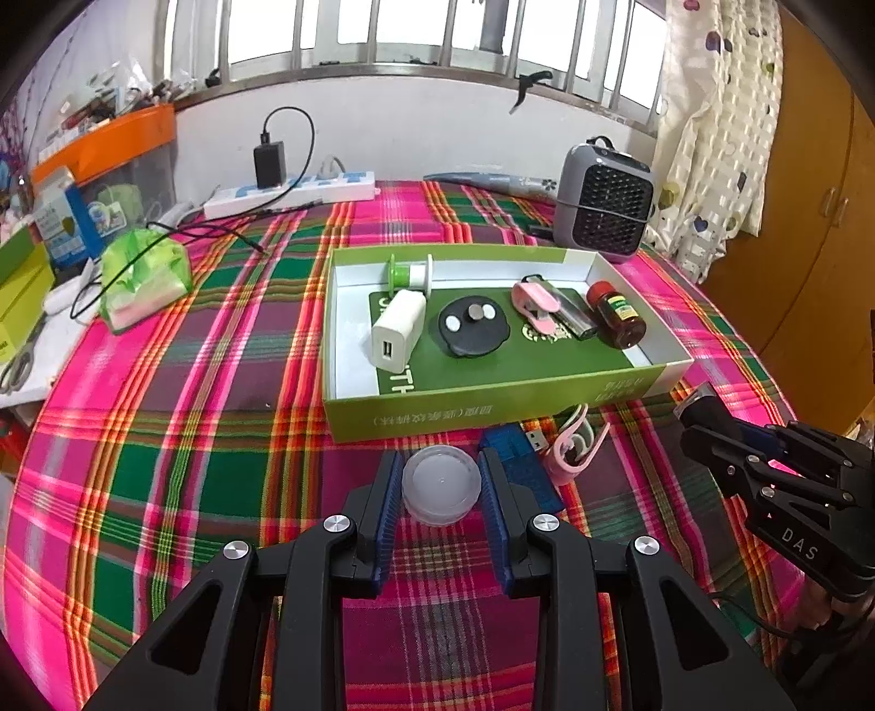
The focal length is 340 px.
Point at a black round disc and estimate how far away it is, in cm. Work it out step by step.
Position in the image: (473, 327)
Edges: (462, 297), (484, 355)
Size in the image = √((484 − 462)² + (355 − 297)²) = 62 px
Physical size ≈ 4.1 cm
Distance = focal length × physical size / size in the image = 340 × 4.1 / 62 = 22.5 cm
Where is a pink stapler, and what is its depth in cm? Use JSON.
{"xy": [535, 304], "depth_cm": 22.6}
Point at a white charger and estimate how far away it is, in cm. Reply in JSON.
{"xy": [398, 331], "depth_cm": 17.4}
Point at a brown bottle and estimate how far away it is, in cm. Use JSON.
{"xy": [616, 313], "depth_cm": 22.4}
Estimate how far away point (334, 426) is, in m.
0.15
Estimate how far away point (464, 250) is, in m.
0.25
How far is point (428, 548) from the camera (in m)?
0.13
